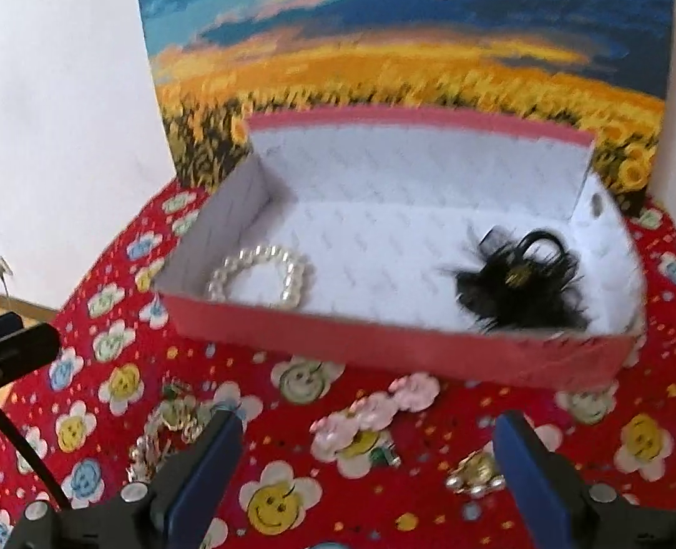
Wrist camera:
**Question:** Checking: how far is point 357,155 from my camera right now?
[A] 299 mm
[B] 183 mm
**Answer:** A

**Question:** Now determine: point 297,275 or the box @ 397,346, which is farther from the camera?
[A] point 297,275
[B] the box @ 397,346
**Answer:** A

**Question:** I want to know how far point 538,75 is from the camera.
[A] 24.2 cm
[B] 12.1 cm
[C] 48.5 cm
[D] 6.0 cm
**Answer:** A

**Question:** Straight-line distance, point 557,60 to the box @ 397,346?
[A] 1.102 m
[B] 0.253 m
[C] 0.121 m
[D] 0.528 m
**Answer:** B

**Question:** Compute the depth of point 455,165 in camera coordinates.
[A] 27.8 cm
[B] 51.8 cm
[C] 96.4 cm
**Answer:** A

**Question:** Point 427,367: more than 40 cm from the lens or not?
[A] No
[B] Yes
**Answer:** A

